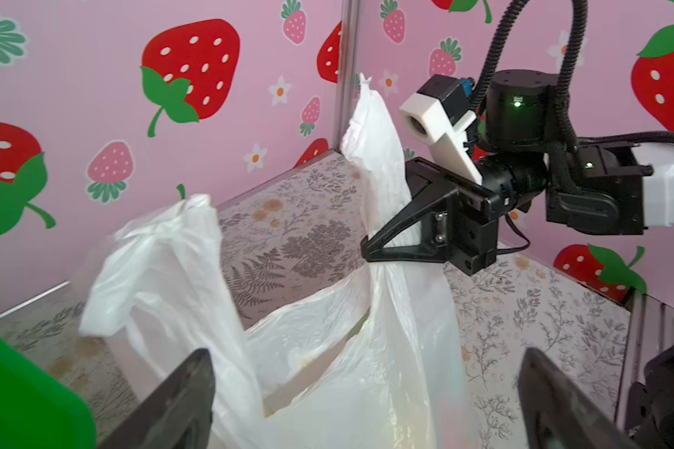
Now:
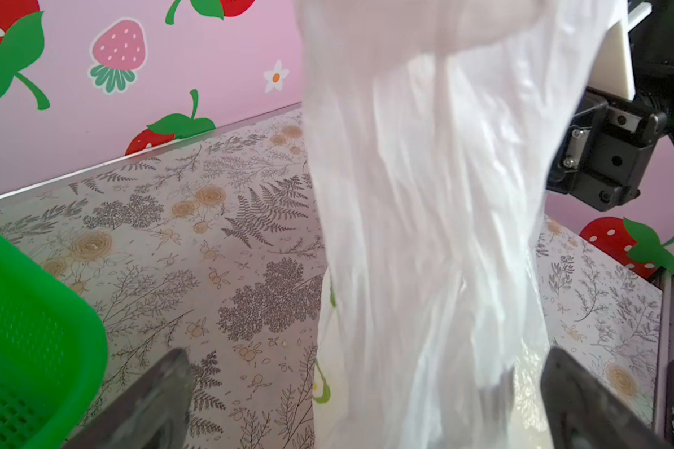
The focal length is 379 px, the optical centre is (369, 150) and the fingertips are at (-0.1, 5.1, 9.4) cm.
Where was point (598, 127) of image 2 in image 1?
[454, 209]
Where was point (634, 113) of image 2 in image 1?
[479, 195]
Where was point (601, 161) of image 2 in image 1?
[463, 235]
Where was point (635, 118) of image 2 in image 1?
[479, 200]
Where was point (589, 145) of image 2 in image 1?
[451, 223]
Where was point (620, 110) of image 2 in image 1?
[470, 193]
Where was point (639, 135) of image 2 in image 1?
[482, 213]
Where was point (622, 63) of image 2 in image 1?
[462, 159]
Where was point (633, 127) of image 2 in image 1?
[478, 207]
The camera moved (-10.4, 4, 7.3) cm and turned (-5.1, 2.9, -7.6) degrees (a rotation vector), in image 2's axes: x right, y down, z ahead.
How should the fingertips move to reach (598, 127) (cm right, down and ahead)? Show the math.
Same point in image 1: (454, 209)
Lens distortion: small
Without the rotation = (454, 209) rotated by (5.1, -2.9, 7.6) degrees = (427, 184)
Disparity in x = 427 - 598 = -171 px
Pixels from centre = 427 - 369 = 58 px
Depth = (focal length * move right - pixels from centre * move ahead) / disparity = (379 * (-10.4) - 58 * 7.3) / (-171) = (-3941.6 - 423.4) / (-171) = -4365 / (-171) = 25.5 cm
Right of the camera = (x - centre x) * depth / focal length = (598 - 369) * 25.5 / 379 = 15.4 cm
Down from the camera = (y - centre y) * depth / focal length = (127 - 150) * 25.5 / 379 = -1.5 cm
Offset = (right, down, depth) - fingertips = (15.4, -1.5, 25.5) - (-0.1, 5.1, 9.4) = (15.5, -6.6, 16.1) cm
Between the fingers? no
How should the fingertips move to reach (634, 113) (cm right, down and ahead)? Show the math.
Same point in image 1: (479, 195)
Lens distortion: small
Without the rotation = (479, 195) rotated by (5.1, -2.9, 7.6) degrees = (453, 173)
Disparity in x = 453 - 634 = -181 px
Pixels from centre = 453 - 369 = 84 px
Depth = (focal length * move right - pixels from centre * move ahead) / disparity = (379 * (-10.4) - 84 * 7.3) / (-181) = (-3941.6 - 613.2) / (-181) = -4554.8 / (-181) = 25.2 cm
Right of the camera: about 17.7 cm
Down from the camera: about -2.3 cm
Offset = (right, down, depth) - fingertips = (17.7, -2.3, 25.2) - (-0.1, 5.1, 9.4) = (17.8, -7.4, 15.8) cm
Between the fingers? no
